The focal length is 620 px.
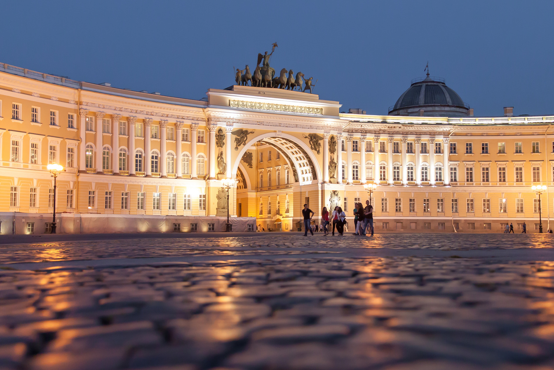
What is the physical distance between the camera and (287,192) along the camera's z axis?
71512 millimetres

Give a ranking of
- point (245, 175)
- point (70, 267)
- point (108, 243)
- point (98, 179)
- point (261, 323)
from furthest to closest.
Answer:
point (245, 175), point (98, 179), point (108, 243), point (70, 267), point (261, 323)

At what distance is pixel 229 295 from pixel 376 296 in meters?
1.20

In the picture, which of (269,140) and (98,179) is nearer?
(98,179)

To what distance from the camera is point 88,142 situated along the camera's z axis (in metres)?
55.4

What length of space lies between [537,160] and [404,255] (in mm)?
63611

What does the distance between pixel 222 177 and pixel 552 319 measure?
5755 cm

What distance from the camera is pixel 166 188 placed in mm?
59492

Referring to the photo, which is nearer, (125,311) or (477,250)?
(125,311)

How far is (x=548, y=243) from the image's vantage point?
19189 millimetres

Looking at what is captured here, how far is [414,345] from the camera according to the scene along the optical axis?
9.77ft

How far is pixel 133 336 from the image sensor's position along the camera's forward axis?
3.29 m

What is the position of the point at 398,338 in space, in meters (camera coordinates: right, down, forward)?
(0.62, 0.78, 3.16)

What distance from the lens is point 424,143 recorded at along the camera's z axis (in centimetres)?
6997

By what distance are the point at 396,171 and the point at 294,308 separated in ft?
219

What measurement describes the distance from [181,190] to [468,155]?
3313cm

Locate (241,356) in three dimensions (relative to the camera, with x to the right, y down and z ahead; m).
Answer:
(-0.16, 0.77, 2.79)

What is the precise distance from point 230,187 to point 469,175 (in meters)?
28.4

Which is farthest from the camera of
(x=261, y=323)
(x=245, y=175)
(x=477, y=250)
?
(x=245, y=175)

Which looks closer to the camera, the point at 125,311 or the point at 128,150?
the point at 125,311

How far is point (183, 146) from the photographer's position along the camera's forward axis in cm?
6093

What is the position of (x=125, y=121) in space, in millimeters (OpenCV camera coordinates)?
(-14039, -5888, 58027)

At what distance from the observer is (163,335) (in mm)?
3345
